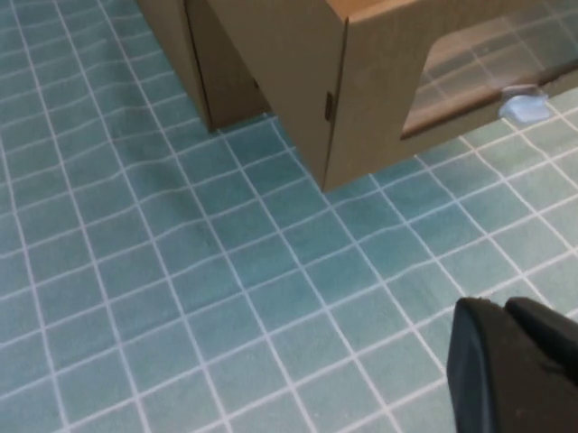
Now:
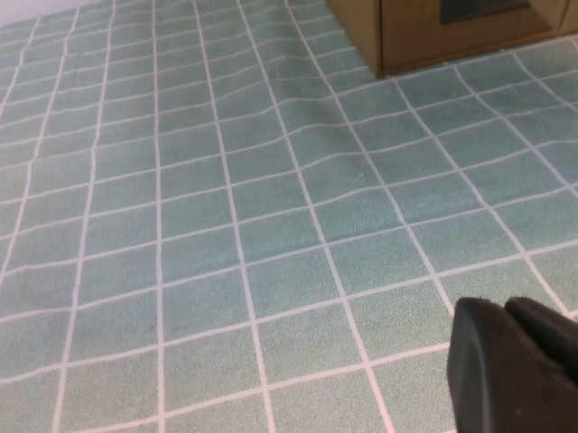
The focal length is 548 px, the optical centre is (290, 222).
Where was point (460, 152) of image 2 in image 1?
[280, 214]
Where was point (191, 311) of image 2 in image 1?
[85, 394]
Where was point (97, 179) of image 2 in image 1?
out of view
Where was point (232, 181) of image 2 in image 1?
[97, 257]
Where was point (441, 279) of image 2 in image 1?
[271, 337]
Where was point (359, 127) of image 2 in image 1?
[199, 190]
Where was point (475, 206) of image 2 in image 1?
[292, 266]
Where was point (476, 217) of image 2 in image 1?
[293, 277]
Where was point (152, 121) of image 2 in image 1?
[6, 192]
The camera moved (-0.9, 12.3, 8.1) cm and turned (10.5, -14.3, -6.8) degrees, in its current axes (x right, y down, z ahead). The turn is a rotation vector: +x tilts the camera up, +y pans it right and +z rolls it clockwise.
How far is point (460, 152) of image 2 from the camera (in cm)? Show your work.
Match in image 1: (280, 214)
Lens distortion: small
Corrected for the turn = (280, 214) rotated by (-10.5, 14.3, 6.8) degrees = (415, 324)
Disparity in y = 324 - 152 = 172 px
Pixels from centre = 324 - 222 = 102 px
Depth = (focal length * move down - pixels from centre * move ahead) / disparity = (548 * 12.3 - 102 * 8.1) / 172 = (6740.4 - 826.2) / 172 = 5914.2 / 172 = 34.4 cm
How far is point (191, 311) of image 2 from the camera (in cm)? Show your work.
Match in image 1: (85, 394)
Lens distortion: small
Corrected for the turn = (85, 394) rotated by (-10.5, 14.3, 6.8) degrees = (197, 478)
Disparity in y = 478 - 311 = 167 px
Pixels from centre = 478 - 222 = 256 px
Depth = (focal length * move down - pixels from centre * move ahead) / disparity = (548 * 12.3 - 256 * 8.1) / 167 = (6740.4 - 2073.6) / 167 = 4666.8 / 167 = 27.9 cm
